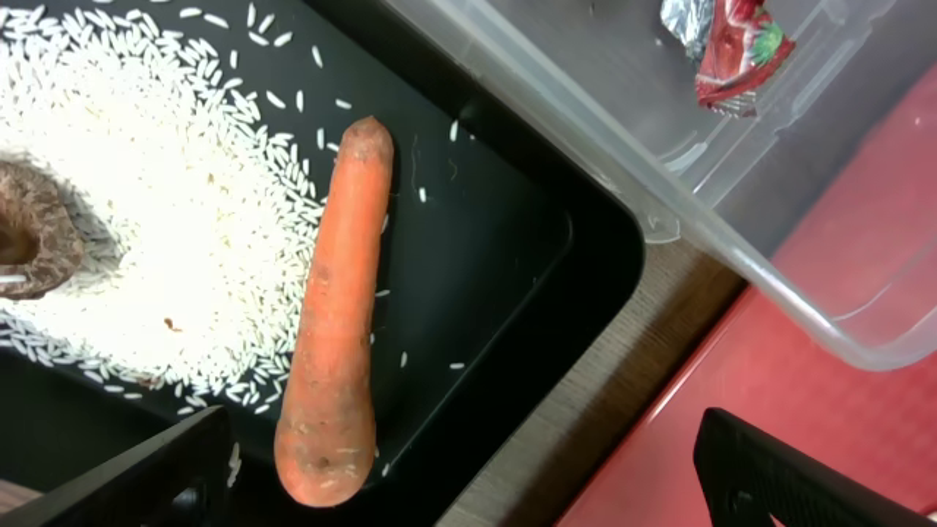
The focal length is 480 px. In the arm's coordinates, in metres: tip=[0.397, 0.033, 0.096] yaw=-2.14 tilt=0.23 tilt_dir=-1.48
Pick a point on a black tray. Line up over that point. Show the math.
Black tray: at (513, 258)
Going straight down, the gripper lands at: (422, 269)
Error right in the picture: about 0.037 m
Error up in the picture: about 0.003 m
Picture right, in the arm's axes = (cos(yaw), sin(yaw)) = (cos(-2.14), sin(-2.14)) = (-0.539, -0.842)
Picture up, in the arm's axes = (-sin(yaw), cos(yaw)) = (0.842, -0.539)
Move = error right * picture right + error up * picture up = 0.037 * (-0.539, -0.842) + 0.003 * (0.842, -0.539) = (-0.017, -0.033) m
Goal = tip + move = (0.397, 0.033) + (-0.017, -0.033) = (0.380, 0.000) m
Length of the move = sqrt((-0.017)^2 + (-0.033)^2) = 0.037 m
Lined up before moving (within 0.02 m)? 0.037 >= 0.02, so no
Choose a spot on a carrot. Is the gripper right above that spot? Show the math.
Carrot: at (324, 447)
Going straight down, the gripper lands at: (422, 269)
Error right in the picture: about -0.039 m
Error up in the picture: about -0.054 m
Picture right, in the arm's axes = (cos(yaw), sin(yaw)) = (cos(-2.14), sin(-2.14)) = (-0.539, -0.842)
Picture up, in the arm's axes = (-sin(yaw), cos(yaw)) = (0.842, -0.539)
Move = error right * picture right + error up * picture up = -0.039 * (-0.539, -0.842) + (-0.054) * (0.842, -0.539) = (-0.024, 0.062) m
Goal = tip + move = (0.397, 0.033) + (-0.024, 0.062) = (0.373, 0.095) m
Length of the move = sqrt((-0.024)^2 + 0.062^2) = 0.066 m
Lined up (within 0.02 m)? 0.066 >= 0.02, so no
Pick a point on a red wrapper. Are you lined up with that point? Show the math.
Red wrapper: at (750, 46)
Going straight down, the gripper lands at: (422, 269)
Error right in the picture: about 0.109 m
Error up in the picture: about 0.083 m
Picture right, in the arm's axes = (cos(yaw), sin(yaw)) = (cos(-2.14), sin(-2.14)) = (-0.539, -0.842)
Picture up, in the arm's axes = (-sin(yaw), cos(yaw)) = (0.842, -0.539)
Move = error right * picture right + error up * picture up = 0.109 * (-0.539, -0.842) + 0.083 * (0.842, -0.539) = (0.011, -0.137) m
Goal = tip + move = (0.397, 0.033) + (0.011, -0.137) = (0.408, -0.104) m
Length of the move = sqrt(0.011^2 + (-0.137)^2) = 0.137 m
Lined up (within 0.02 m)? 0.137 >= 0.02, so no
